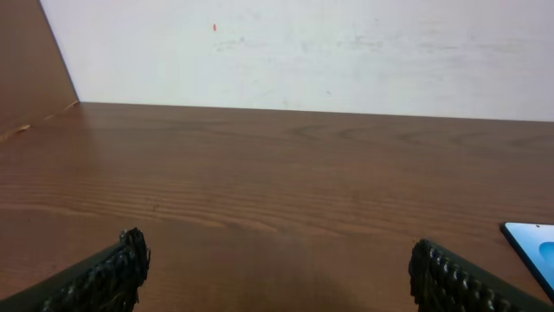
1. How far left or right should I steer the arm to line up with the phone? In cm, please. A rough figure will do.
right by 28
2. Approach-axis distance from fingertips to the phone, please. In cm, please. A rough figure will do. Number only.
17
